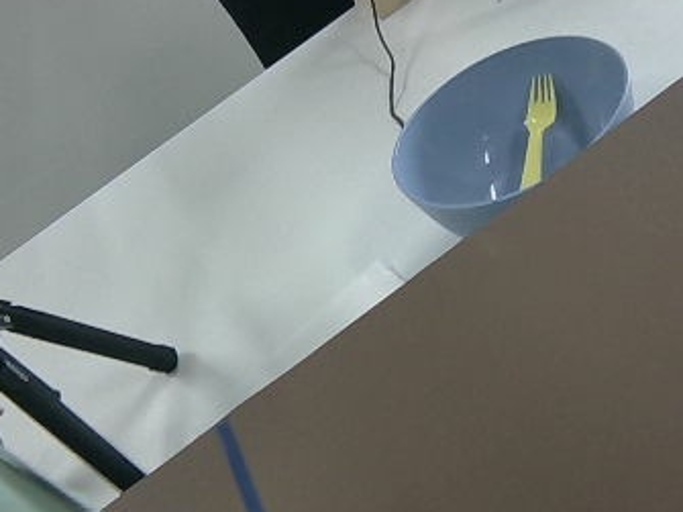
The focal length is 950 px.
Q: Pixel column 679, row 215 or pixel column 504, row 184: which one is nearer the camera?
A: Pixel column 679, row 215.
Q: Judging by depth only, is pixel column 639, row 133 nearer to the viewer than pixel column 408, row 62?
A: Yes.
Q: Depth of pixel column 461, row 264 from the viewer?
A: 612 mm.
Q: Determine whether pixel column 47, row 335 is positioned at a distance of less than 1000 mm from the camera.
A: Yes.
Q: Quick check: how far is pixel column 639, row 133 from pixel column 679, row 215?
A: 88 mm.
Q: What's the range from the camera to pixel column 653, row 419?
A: 458 mm.
